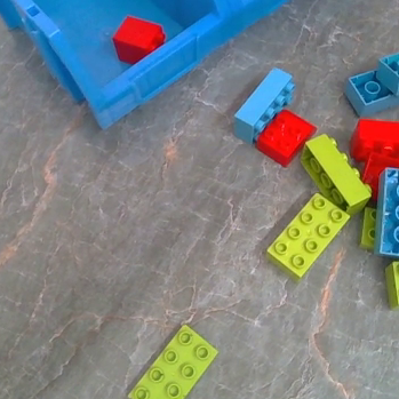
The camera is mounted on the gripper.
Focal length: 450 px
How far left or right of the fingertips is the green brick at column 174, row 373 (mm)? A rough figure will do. That's 11 mm left.
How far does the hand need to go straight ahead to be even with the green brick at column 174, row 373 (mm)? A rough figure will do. About 158 mm along the axis.
